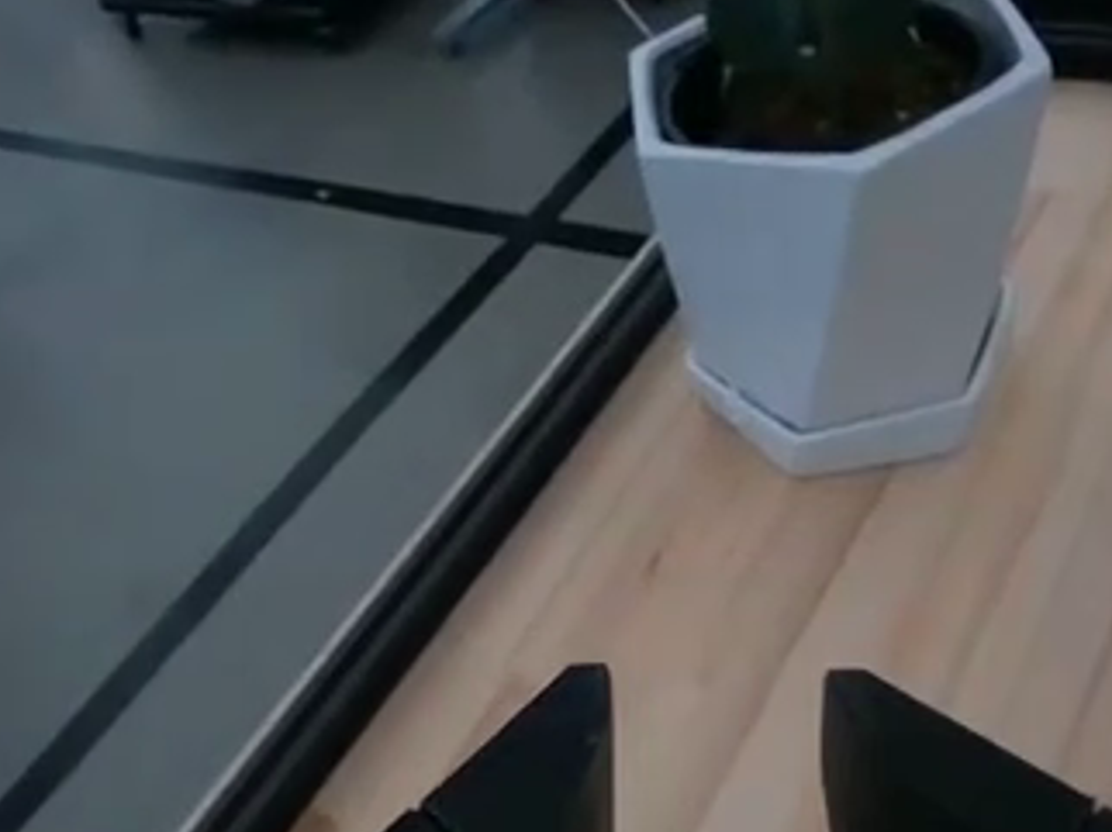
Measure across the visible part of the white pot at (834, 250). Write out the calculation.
True size: about 12.1 cm
Opposite edges: (670, 269), (1024, 192)
Size in the image = sqrt((1024 - 670)^2 + (269 - 192)^2) = 362 px
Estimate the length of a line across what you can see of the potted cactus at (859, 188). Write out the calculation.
True size: about 12.2 cm
Opposite edges: (647, 188), (1023, 188)
Size in the image = 1023 - 647 = 376 px
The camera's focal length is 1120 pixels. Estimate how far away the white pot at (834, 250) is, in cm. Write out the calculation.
Depth = focal length * true size / size in the image = 1120 * 12.1 / 362 = 37.4 cm
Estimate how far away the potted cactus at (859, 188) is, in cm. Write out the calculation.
Depth = focal length * true size / size in the image = 1120 * 12.2 / 376 = 36.3 cm
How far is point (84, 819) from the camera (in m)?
1.508
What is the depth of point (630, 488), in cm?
46.0
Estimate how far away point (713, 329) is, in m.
0.420
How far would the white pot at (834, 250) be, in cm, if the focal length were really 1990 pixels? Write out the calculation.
Depth = focal length * true size / size in the image = 1990 * 12.1 / 362 = 66.5 cm
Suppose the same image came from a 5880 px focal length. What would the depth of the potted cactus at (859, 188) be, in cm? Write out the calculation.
Depth = focal length * true size / size in the image = 5880 * 12.2 / 376 = 190.8 cm
